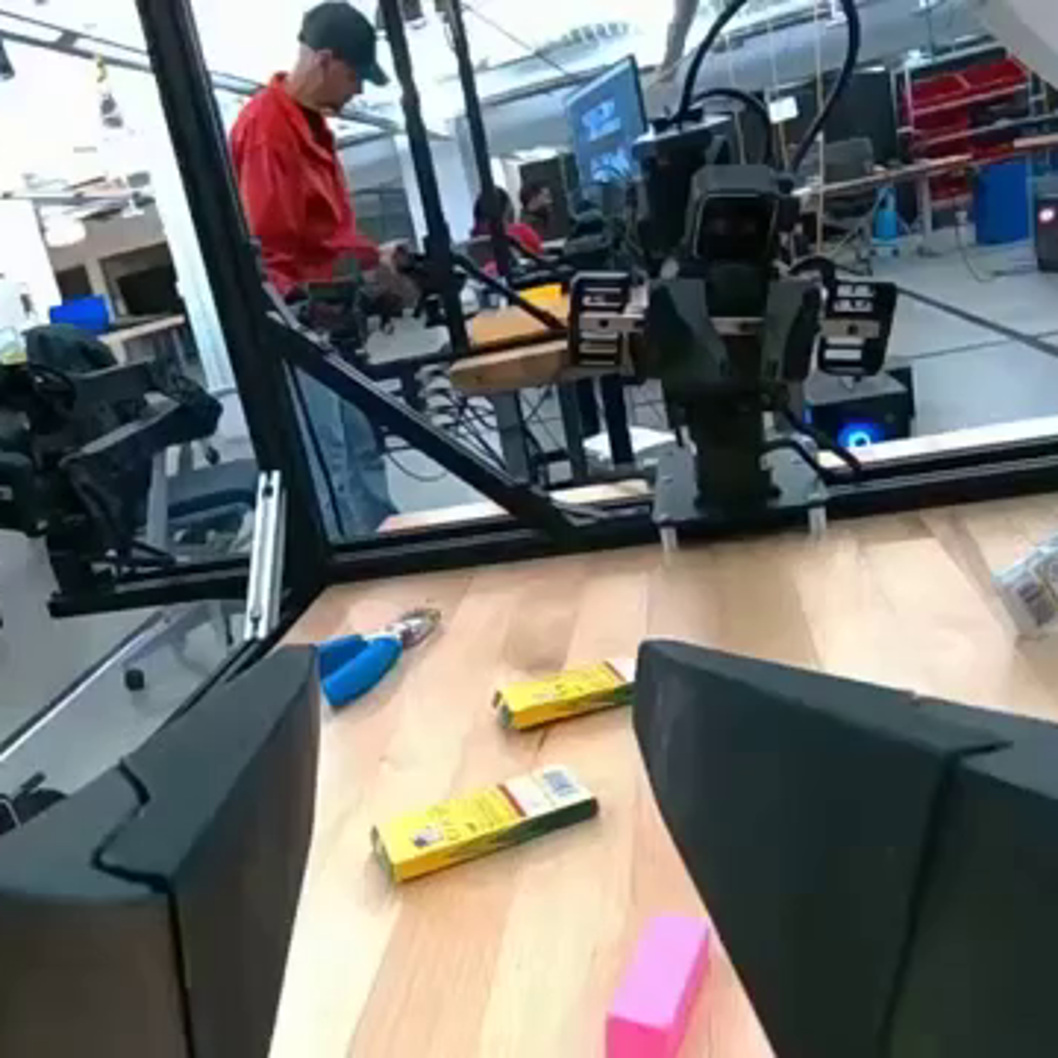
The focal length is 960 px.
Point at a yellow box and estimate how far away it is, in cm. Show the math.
Pixel: (498, 818)
Endpoints: (380, 857), (583, 788)
Apparent size = sqrt((583 - 380)^2 + (857 - 788)^2) = 214 px
Actual size: about 9.7 cm
Distance from the camera = focal length * actual size / apparent size = 960 * 9.7 / 214 = 43.5 cm
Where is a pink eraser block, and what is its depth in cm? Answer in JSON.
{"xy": [653, 994], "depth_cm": 31.0}
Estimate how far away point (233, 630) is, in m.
0.767
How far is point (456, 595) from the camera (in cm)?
74.2
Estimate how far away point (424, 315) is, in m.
2.265
